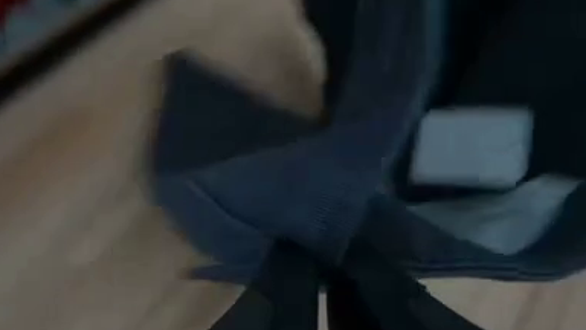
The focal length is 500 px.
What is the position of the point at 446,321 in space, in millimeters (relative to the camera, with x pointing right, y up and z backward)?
(20, -21, -66)

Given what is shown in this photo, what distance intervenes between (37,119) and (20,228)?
0.10 m

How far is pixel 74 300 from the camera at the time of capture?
1.324 feet

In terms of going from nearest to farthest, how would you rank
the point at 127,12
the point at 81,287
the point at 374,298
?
the point at 374,298 → the point at 81,287 → the point at 127,12

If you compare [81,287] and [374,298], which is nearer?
[374,298]

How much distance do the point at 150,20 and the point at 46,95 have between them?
0.14 metres

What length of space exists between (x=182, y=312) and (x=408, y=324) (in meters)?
0.40

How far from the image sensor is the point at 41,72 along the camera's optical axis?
1.519 ft

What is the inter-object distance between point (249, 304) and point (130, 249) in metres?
0.39

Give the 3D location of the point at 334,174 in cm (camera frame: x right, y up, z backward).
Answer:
(0.7, -0.2, -8.0)

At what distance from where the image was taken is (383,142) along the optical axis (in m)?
0.08

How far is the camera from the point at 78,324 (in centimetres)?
39.8

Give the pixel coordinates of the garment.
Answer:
(321, 248)

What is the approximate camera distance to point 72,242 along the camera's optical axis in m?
0.42

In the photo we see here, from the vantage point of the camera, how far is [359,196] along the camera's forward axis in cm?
7.7

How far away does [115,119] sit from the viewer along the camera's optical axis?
1.549 feet

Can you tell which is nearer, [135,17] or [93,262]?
[93,262]

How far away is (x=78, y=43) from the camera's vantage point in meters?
0.49
